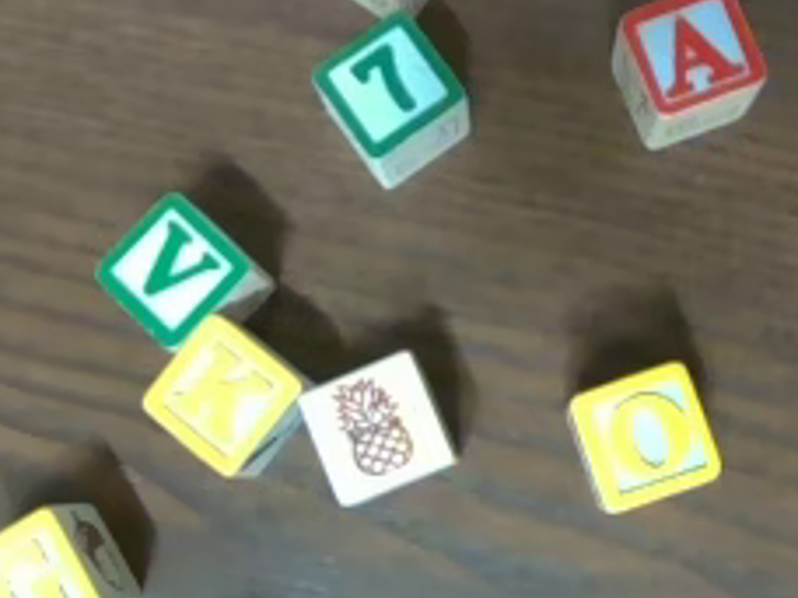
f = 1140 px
Q: What's the actual width across the yellow-faced cube at (638, 421)? Reply in plain English.
A: The yellow-faced cube at (638, 421) has a width of 30 millimeters.
Q: what's the real distance the blank yellow cube at (47, 582) to the yellow-faced cube at (638, 421)
Reply in plain English.
A: Measured in 3D, the distance from the blank yellow cube at (47, 582) to the yellow-faced cube at (638, 421) is 150 millimeters.
Q: Depth estimate for the yellow-faced cube at (638, 421), please. Reply in plain English.
A: The yellow-faced cube at (638, 421) has a depth from the camera of 275 millimeters.
